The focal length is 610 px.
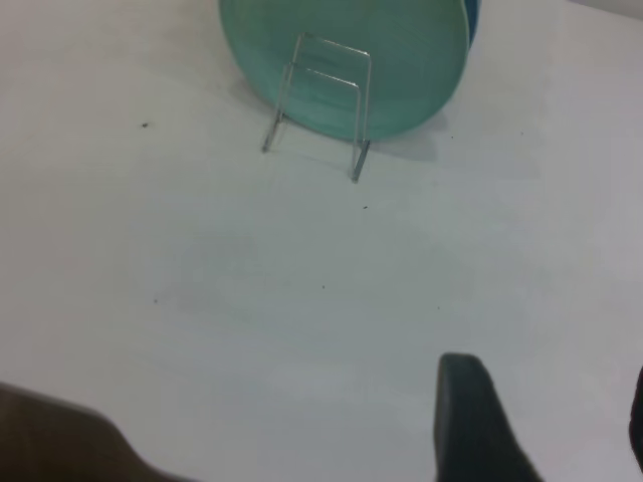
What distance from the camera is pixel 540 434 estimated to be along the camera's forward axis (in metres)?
0.441

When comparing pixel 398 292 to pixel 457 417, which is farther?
pixel 398 292

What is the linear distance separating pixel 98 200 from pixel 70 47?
177 mm

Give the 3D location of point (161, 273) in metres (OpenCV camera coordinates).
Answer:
(-0.119, 0.022, 0.471)

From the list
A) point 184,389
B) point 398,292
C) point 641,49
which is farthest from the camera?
point 641,49

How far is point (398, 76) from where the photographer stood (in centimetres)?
51.2

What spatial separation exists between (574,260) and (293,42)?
0.988 ft

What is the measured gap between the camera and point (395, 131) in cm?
53.4

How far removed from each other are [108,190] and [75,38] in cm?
18.1

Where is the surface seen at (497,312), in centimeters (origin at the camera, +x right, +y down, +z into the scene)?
(14.4, 5.3, 48.7)

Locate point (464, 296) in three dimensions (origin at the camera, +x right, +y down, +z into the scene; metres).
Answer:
(0.119, 0.041, 0.491)

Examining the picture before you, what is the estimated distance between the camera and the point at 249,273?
0.479m

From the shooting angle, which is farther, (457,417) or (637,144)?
(637,144)

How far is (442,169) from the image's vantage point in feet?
1.822

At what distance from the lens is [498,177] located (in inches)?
21.96

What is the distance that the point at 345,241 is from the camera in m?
0.504

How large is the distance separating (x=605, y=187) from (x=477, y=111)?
13.6 cm

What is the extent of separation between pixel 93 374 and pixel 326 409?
163mm

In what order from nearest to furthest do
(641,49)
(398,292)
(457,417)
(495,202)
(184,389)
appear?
(457,417), (184,389), (398,292), (495,202), (641,49)

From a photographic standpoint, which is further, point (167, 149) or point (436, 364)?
point (167, 149)

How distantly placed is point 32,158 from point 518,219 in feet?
1.363

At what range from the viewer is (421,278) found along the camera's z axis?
1.624ft

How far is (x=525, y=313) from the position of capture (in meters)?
0.490
